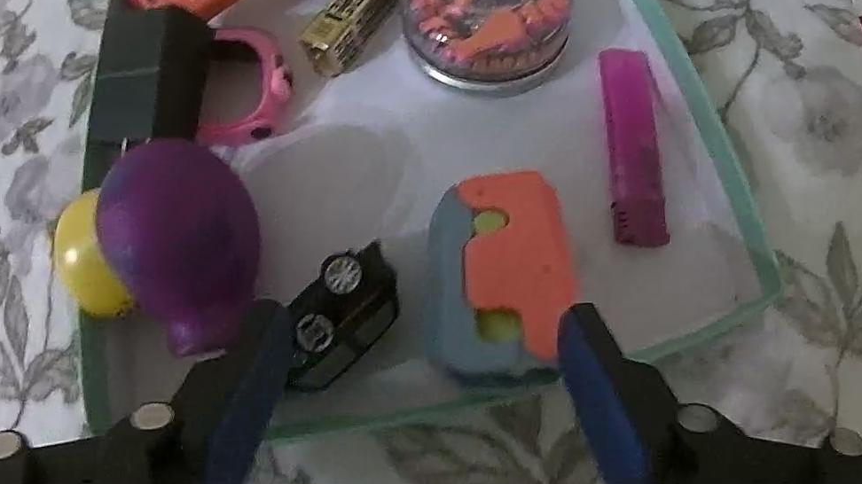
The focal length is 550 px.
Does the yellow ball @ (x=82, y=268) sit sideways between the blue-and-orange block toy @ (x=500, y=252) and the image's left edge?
Yes
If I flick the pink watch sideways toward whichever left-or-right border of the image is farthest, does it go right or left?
Right
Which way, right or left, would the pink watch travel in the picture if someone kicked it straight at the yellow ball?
Left
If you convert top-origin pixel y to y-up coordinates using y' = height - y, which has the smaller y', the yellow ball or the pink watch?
The yellow ball
